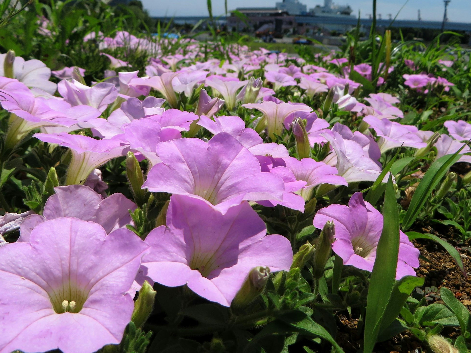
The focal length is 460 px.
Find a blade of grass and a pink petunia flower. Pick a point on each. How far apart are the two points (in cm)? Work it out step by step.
Blade of grass: at (428, 186), depth ≈ 27.7 cm
Pink petunia flower: at (60, 288), depth ≈ 17.3 cm
Difference in the image plane ≈ 18.6 cm
Depth difference = 27.7 − 17.3 = 10.4 cm
Straight-line distance = √(difference in the image plane² + depth difference²) = √(18.6² + 10.4²) = 21.3 cm
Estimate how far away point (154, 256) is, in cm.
17.6
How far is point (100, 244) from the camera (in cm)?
17.3
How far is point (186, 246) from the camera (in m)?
0.183
